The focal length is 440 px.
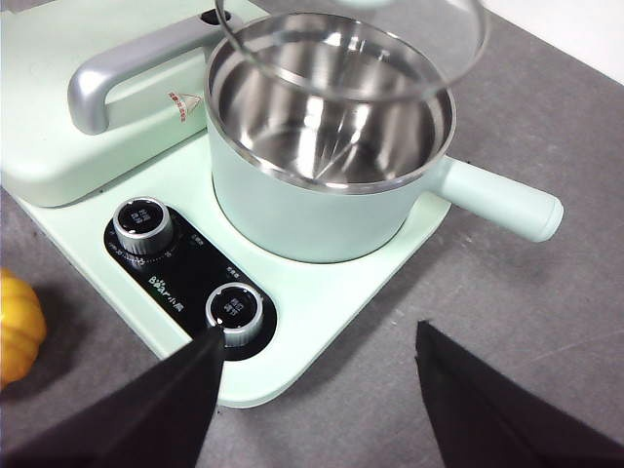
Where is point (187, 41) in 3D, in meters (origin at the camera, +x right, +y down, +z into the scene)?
(-0.090, -0.130, 0.300)

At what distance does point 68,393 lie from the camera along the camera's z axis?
28.5cm

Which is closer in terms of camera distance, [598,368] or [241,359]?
[241,359]

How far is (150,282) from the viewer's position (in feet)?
0.90

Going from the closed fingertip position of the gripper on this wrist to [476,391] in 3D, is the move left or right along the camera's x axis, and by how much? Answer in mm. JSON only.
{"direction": "right", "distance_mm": 29}

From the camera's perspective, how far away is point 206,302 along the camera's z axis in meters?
0.27

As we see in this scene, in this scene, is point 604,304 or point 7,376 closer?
point 7,376

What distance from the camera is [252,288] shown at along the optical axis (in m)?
0.27

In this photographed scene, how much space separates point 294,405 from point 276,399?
0.01m

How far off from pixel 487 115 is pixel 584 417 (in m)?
0.33

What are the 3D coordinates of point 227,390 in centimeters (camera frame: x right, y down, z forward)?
(-5.1, 8.9, 24.7)

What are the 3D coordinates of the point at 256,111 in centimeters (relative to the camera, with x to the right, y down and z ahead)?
(-4.4, -8.6, 31.2)

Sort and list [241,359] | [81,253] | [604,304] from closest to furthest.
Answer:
1. [241,359]
2. [81,253]
3. [604,304]

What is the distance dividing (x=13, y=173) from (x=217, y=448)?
215 mm

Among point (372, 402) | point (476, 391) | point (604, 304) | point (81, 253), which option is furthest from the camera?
point (604, 304)

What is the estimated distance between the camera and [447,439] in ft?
0.33

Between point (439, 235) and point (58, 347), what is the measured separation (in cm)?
31.2

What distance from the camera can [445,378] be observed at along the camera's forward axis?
0.10m

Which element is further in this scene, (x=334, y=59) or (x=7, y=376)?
(x=334, y=59)

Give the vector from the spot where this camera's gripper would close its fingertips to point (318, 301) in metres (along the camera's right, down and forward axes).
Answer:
(-0.002, 0.015, 0.163)

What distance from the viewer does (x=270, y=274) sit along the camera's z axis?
0.29m

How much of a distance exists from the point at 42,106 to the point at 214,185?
0.12m

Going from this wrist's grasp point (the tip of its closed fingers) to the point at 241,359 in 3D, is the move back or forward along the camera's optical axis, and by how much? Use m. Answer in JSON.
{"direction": "forward", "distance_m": 0.134}

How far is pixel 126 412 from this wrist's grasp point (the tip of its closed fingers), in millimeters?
57

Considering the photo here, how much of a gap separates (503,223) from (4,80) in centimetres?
34.9

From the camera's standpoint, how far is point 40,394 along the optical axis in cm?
28.1

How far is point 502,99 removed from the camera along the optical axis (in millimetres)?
525
